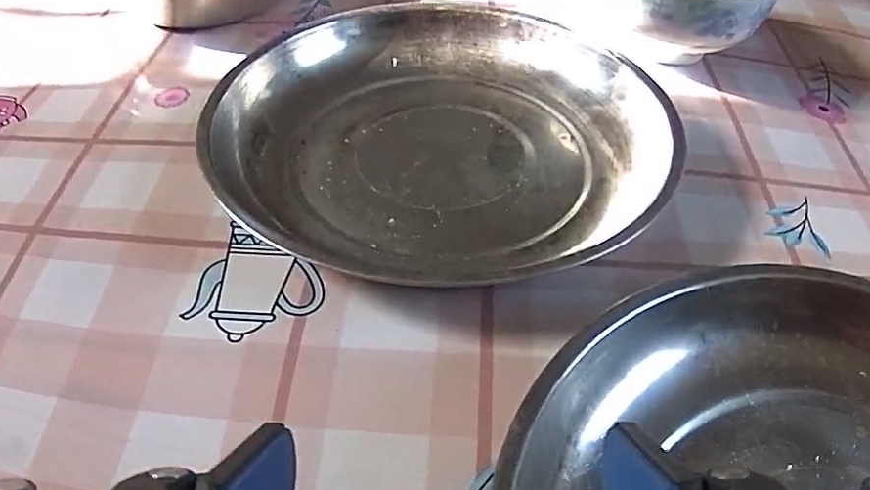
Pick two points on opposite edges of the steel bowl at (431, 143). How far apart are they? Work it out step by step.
Physical span ≈ 20.8 cm
Edge pixels: (197, 137), (683, 150)
Span in pixels = √((683 − 197)² + (150 − 137)²) = 486 px
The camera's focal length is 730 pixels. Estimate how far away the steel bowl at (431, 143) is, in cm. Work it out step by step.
Depth = focal length × physical span ÷ span in pixels = 730 × 20.8 ÷ 486 = 31.2 cm
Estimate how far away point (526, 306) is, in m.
0.27
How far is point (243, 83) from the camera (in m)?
0.33
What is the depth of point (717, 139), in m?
0.36
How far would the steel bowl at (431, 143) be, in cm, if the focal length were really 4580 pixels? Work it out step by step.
Depth = focal length × physical span ÷ span in pixels = 4580 × 20.8 ÷ 486 = 196.0 cm
